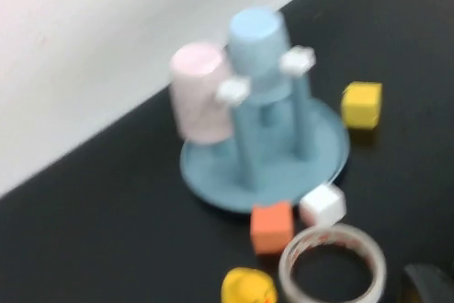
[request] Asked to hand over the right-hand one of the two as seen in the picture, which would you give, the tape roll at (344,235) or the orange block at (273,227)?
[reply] the tape roll
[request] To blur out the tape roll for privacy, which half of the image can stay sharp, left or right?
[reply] left
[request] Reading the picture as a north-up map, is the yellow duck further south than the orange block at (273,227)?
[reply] yes
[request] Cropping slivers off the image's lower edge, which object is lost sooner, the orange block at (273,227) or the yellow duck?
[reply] the yellow duck
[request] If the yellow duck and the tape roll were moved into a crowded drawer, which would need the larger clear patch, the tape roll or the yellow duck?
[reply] the tape roll
